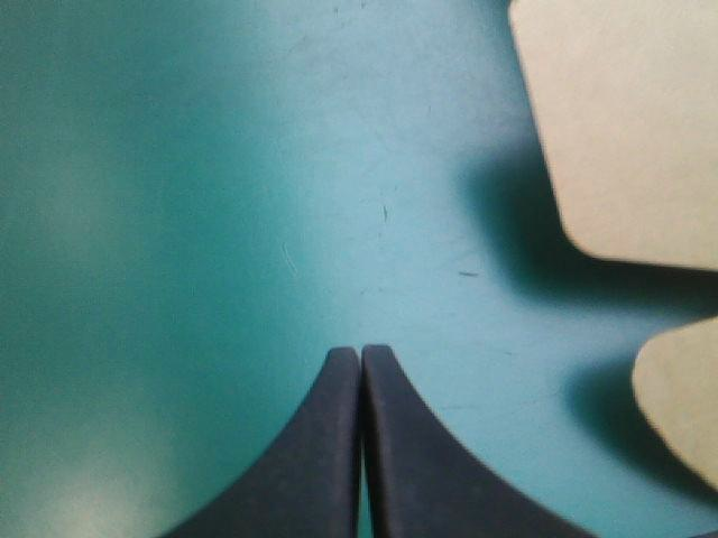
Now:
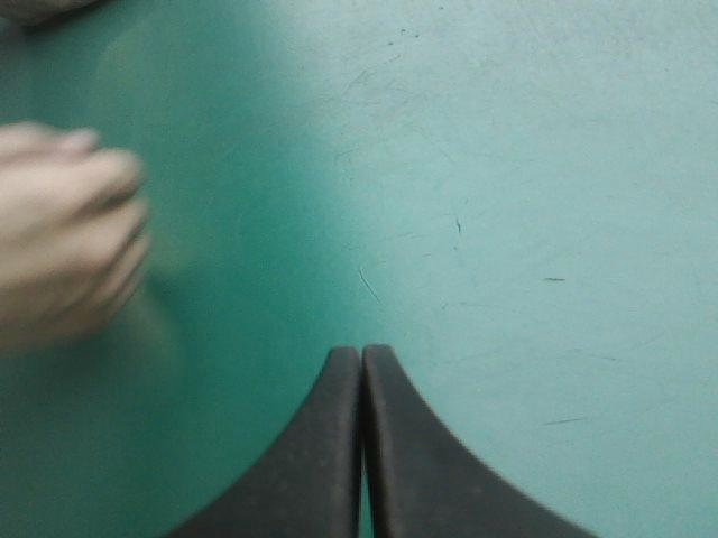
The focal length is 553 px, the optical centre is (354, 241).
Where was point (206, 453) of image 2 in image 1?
[117, 422]
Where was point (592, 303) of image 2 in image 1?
[499, 299]
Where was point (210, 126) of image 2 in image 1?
[137, 75]
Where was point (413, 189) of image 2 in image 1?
[345, 171]
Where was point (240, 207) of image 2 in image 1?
[166, 171]
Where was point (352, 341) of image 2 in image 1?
[272, 319]
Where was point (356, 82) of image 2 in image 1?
[297, 47]
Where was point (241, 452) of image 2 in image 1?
[153, 423]
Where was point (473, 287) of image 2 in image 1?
[393, 275]
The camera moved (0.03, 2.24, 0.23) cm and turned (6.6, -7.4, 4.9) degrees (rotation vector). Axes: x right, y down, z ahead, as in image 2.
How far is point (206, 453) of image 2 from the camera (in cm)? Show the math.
Same point in image 1: (117, 422)
Lens distortion: small
With the camera's turn undone = (117, 422) rotated by (-6.6, 7.4, -4.9) degrees = (207, 503)
Shift in y = 503 - 453 = 50 px
Pixels from centre = 503 - 241 = 262 px
Depth = (focal length · move down - pixels from centre · move ahead) / shift = (553 · 2.24 - 262 · 0.23) / 50 = (1238.72 - 60.26) / 50 = 1178.46 / 50 = 23.6 cm
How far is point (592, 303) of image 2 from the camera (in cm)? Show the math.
Same point in image 1: (499, 299)
Lens distortion: small
With the camera's turn undone = (499, 299) rotated by (-6.6, 7.4, -4.9) degrees = (590, 352)
Shift in y = 352 - 303 = 49 px
Pixels from centre = 352 - 241 = 111 px
Depth = (focal length · move down - pixels from centre · move ahead) / shift = (553 · 2.24 - 111 · 0.23) / 49 = (1238.72 - 25.53) / 49 = 1213.19 / 49 = 24.8 cm
